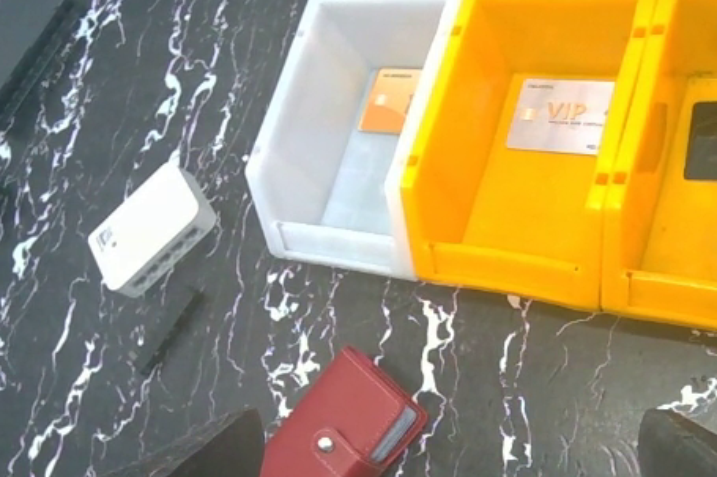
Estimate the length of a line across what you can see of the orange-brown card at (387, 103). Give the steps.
True span: about 5.1 cm
Edges: (378, 131), (399, 68)
Span in the image = sqrt((399 - 378)^2 + (131 - 68)^2) = 66 px
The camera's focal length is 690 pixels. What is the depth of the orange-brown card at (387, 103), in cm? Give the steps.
Distance from the camera = focal length * true span / span in the image = 690 * 5.1 / 66 = 53.3 cm
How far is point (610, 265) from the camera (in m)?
0.363
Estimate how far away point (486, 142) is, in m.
0.462
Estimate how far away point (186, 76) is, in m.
0.622
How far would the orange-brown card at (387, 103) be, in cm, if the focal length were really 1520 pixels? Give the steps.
Distance from the camera = focal length * true span / span in the image = 1520 * 5.1 / 66 = 117.5 cm
